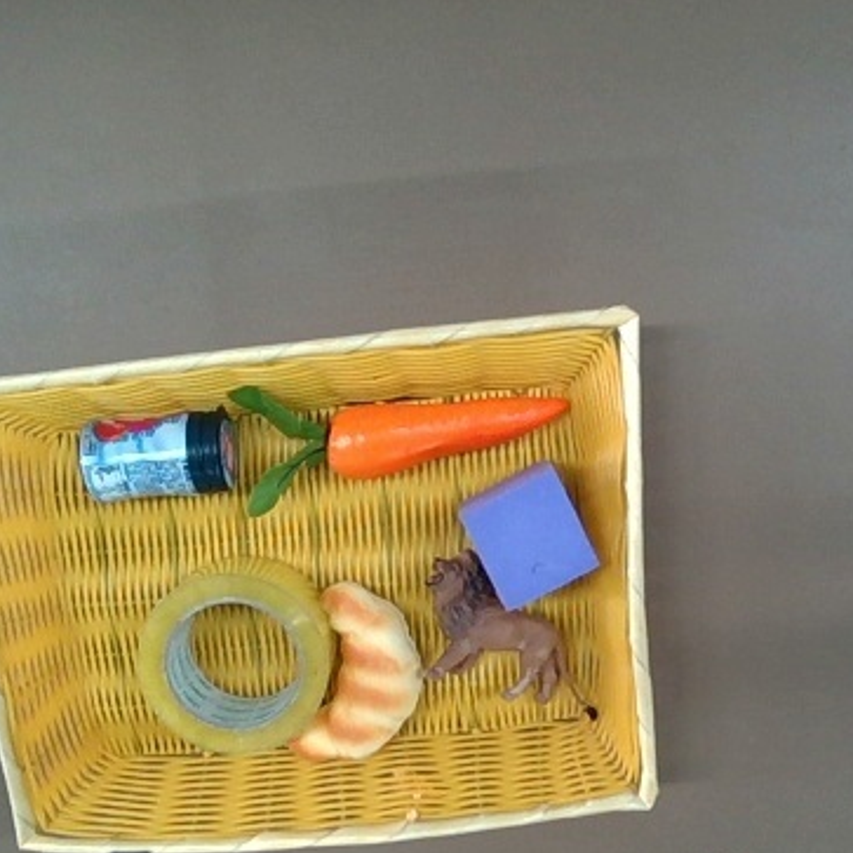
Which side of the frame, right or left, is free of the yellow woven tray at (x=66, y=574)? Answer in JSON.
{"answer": "right"}

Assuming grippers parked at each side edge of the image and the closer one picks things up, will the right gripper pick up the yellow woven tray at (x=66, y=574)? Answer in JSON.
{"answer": "no"}

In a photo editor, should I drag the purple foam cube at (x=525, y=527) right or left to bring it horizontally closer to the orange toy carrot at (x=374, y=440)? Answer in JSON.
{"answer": "left"}

